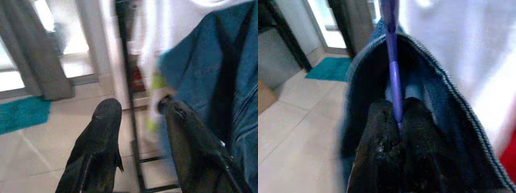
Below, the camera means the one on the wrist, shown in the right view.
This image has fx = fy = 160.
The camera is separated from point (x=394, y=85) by 8.1 cm.
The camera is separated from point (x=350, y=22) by 110.5 cm.
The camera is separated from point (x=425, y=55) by 8.3 cm.
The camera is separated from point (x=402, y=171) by 5.8 cm.
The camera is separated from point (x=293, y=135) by 100.1 cm.
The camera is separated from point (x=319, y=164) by 84.0 cm.
